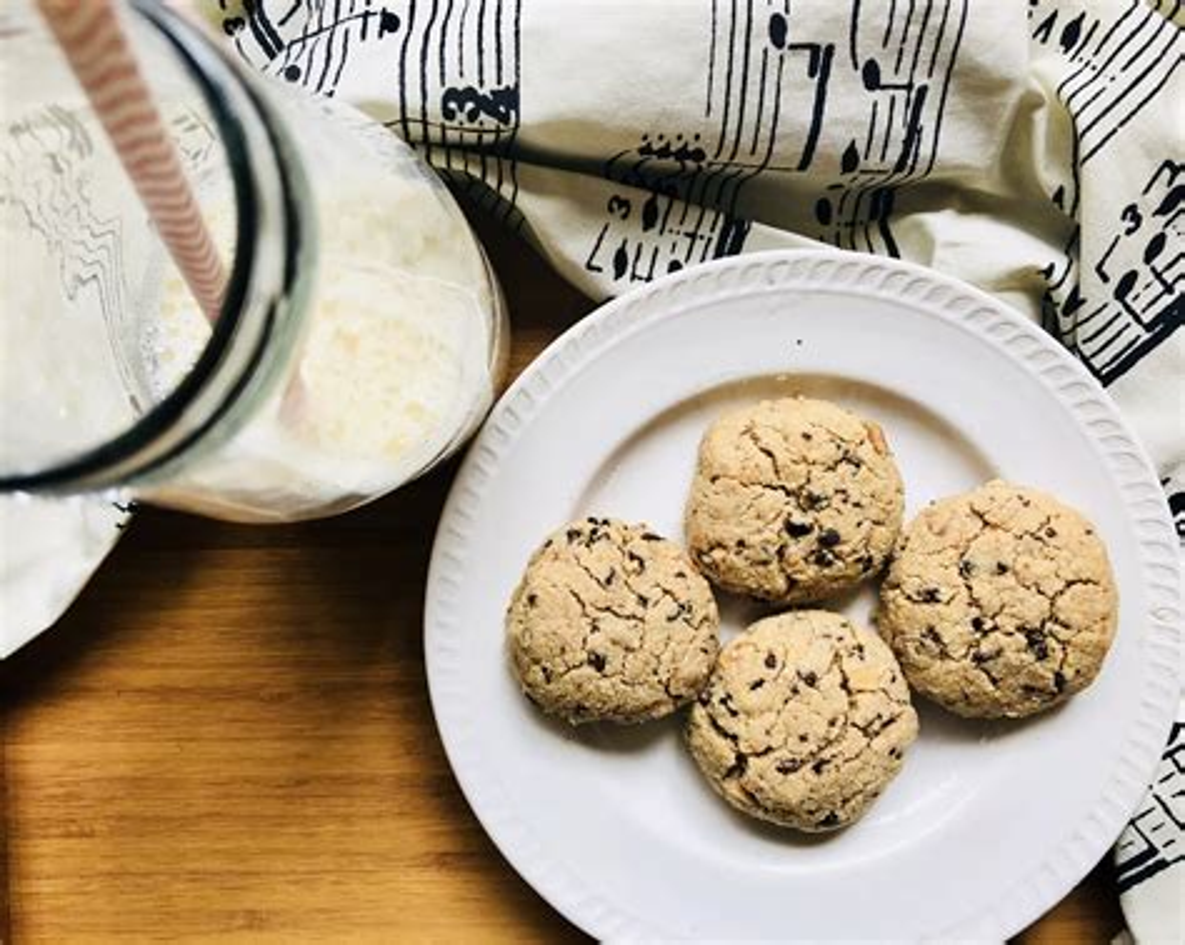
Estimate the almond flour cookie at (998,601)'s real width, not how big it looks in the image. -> about 5.9cm
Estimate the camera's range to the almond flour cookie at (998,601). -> about 63.8cm
